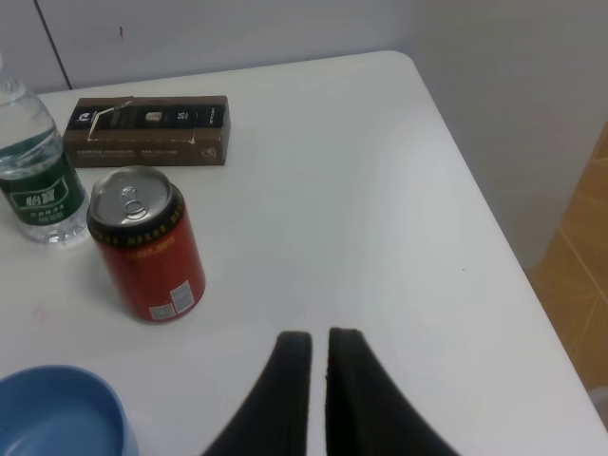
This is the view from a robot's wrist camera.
What's the depth to the can at (147, 243), in centimeters?
Answer: about 37.5cm
Is the spot at (390, 359) farther from the camera than the spot at (329, 37)? Answer yes or no.
Answer: no
What is the distance between the camera and the spot at (337, 297), in centimeters?
Answer: about 45.7cm
Where along the depth axis is the spot at (173, 171), counting from the camera, in centimeters?
Answer: about 56.9cm
How far off is the can at (147, 243) from the spot at (493, 253), in centimeters?
Answer: about 28.2cm
Of the spot at (473, 68) and the spot at (416, 207), which lies nearer to the camera?
Answer: the spot at (416, 207)
Taking 90cm as the threshold, is the spot at (493, 253) beyond it from the camera? Answer yes or no.
Answer: no
